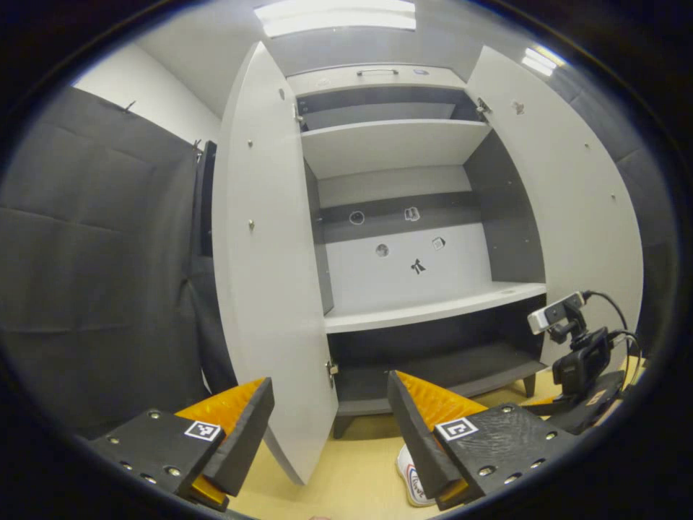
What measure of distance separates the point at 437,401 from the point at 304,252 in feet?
1.080

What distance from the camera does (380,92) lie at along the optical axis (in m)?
0.598

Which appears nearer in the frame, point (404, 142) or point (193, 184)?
point (404, 142)

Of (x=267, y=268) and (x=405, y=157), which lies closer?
(x=267, y=268)

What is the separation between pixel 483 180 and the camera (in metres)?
0.629

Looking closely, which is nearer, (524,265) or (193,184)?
(524,265)

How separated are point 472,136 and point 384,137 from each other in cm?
29.5

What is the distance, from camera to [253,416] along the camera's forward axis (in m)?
0.086

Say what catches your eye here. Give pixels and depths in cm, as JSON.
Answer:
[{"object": "open cabinet", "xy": [402, 217], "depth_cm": 72.0}]

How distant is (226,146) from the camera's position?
166 millimetres

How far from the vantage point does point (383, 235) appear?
71.8 cm

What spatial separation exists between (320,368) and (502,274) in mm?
581

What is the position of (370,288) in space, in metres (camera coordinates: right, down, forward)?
(0.076, 0.100, 0.708)

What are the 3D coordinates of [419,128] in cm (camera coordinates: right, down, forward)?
(21.5, -42.2, 53.3)

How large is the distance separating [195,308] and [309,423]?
950mm

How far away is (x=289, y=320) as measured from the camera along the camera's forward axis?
0.838 ft

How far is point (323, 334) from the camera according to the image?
0.403 meters

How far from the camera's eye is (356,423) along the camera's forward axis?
44.5cm
